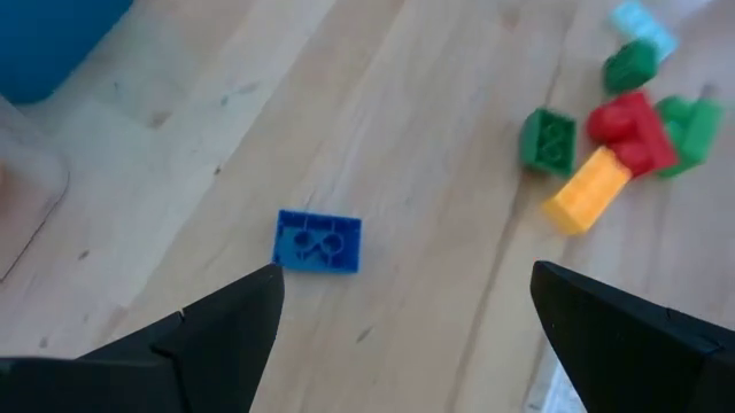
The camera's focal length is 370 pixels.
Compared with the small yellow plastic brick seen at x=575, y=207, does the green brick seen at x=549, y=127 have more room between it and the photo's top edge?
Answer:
No.
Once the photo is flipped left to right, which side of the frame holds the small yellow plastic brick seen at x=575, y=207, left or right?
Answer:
Left.
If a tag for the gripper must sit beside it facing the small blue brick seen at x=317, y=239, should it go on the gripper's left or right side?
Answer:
Left.
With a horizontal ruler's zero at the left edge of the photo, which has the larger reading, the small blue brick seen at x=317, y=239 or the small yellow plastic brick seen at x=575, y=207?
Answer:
The small yellow plastic brick.
